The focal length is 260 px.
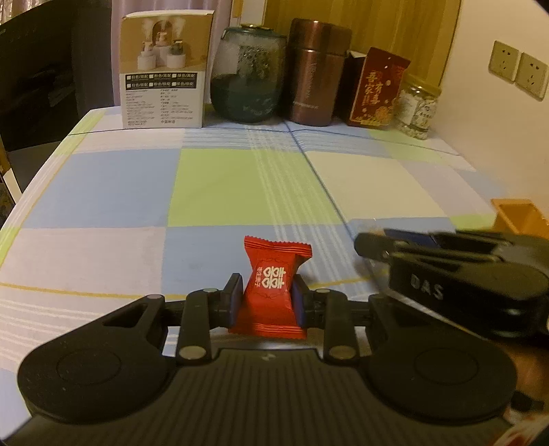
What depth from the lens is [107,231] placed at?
201mm

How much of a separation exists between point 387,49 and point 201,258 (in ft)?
1.924

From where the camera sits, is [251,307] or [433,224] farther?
[433,224]

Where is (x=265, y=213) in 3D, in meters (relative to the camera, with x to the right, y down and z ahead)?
(-0.002, -0.003, 0.254)

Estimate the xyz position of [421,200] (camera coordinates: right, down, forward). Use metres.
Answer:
(0.219, -0.023, 0.314)

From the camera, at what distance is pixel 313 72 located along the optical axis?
15.07 inches

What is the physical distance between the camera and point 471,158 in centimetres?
47.5

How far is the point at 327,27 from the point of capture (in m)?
0.331

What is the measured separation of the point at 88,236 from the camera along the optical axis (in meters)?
0.192

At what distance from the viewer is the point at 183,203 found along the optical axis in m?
0.245

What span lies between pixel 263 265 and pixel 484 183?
22.44 inches

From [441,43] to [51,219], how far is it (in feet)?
2.810

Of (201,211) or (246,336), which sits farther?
(201,211)

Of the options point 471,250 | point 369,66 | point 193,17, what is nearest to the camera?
point 471,250

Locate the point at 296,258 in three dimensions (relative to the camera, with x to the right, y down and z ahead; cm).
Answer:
(1.8, 2.5, 15.4)

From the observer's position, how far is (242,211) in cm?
25.1

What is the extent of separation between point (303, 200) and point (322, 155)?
0.120 meters

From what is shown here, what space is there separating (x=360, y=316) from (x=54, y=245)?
249 mm

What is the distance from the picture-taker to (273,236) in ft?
0.762

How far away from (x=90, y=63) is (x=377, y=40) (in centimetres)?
68.8

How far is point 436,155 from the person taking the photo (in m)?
0.460

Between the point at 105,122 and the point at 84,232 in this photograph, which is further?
the point at 105,122

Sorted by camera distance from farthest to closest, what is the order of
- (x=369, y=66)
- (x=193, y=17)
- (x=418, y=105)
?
(x=418, y=105) → (x=369, y=66) → (x=193, y=17)
